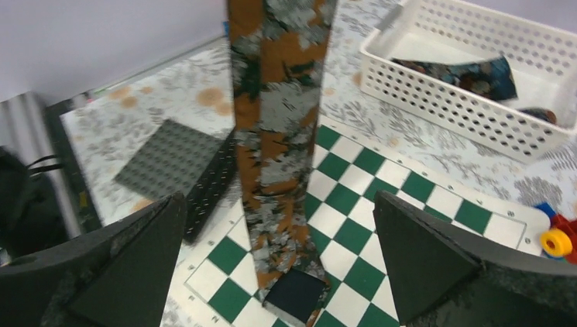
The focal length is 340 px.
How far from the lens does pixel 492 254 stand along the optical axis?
0.080m

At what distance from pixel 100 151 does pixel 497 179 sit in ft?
1.902

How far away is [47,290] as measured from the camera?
0.062 meters

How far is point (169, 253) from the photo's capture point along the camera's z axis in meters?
0.128

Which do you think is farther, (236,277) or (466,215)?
(466,215)

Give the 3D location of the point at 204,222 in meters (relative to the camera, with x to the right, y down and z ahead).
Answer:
(-0.106, 0.073, 0.420)

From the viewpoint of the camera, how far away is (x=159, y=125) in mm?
536

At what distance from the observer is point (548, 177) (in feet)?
1.502

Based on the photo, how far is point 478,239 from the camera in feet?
0.308

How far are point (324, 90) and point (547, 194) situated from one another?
34.6cm

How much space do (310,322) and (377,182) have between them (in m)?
0.202

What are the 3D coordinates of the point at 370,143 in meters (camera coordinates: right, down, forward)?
(0.121, -0.029, 0.499)

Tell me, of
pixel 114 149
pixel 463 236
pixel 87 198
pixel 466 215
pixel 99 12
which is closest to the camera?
pixel 463 236

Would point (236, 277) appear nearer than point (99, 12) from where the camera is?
Yes

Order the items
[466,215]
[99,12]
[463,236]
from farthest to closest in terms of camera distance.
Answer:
1. [99,12]
2. [466,215]
3. [463,236]

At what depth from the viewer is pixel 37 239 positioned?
0.378 meters

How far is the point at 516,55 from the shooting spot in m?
0.556

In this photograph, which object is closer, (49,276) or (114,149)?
(49,276)

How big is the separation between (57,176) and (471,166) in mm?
600

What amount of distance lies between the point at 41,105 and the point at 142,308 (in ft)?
2.118

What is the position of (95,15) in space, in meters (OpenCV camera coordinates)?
(-0.334, -0.256, 0.563)

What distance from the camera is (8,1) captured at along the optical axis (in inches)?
19.06

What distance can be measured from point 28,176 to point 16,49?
1.009 feet
